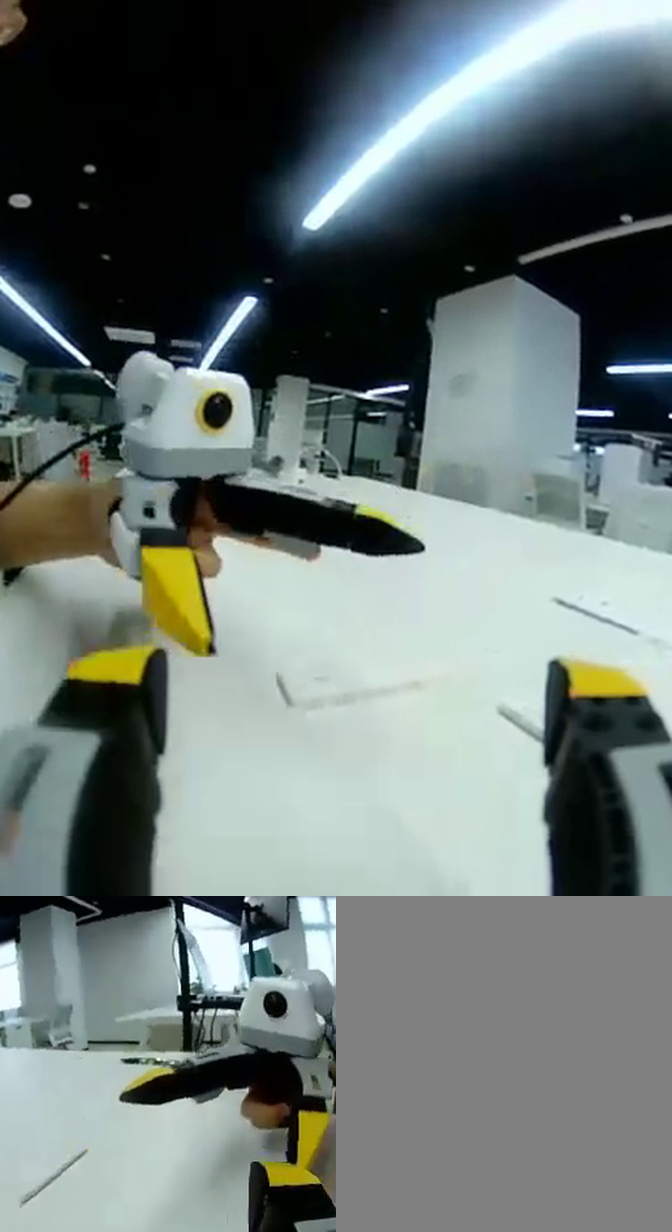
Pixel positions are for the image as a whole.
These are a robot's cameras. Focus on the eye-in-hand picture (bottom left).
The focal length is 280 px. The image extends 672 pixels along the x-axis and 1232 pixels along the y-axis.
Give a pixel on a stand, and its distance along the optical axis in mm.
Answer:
(184, 979), 992 mm

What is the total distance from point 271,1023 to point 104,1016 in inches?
199.19

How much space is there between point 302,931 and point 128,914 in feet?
10.517

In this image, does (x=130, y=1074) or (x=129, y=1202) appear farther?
(x=130, y=1074)

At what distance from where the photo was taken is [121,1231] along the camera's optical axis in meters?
0.179

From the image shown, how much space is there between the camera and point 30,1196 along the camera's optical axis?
0.203 metres

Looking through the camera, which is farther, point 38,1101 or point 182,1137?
point 38,1101

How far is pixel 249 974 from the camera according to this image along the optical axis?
6.115ft

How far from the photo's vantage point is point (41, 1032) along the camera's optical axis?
10.771 ft

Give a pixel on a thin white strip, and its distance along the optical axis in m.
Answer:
[54,1176], 0.237 m

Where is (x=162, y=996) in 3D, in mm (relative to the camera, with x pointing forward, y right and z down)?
(4761, -78, -1165)

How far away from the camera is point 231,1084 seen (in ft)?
0.801

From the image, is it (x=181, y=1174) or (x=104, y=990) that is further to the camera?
(x=104, y=990)

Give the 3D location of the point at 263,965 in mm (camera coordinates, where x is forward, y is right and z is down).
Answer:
(1662, 659, -615)

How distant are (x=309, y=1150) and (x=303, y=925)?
16.363 feet

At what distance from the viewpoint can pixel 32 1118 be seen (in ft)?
1.226

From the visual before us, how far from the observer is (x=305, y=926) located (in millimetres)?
3867

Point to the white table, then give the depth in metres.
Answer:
(186, 1214), 0.200 metres

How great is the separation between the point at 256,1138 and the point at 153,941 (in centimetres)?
488.0

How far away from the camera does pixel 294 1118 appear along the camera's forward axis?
0.164 m
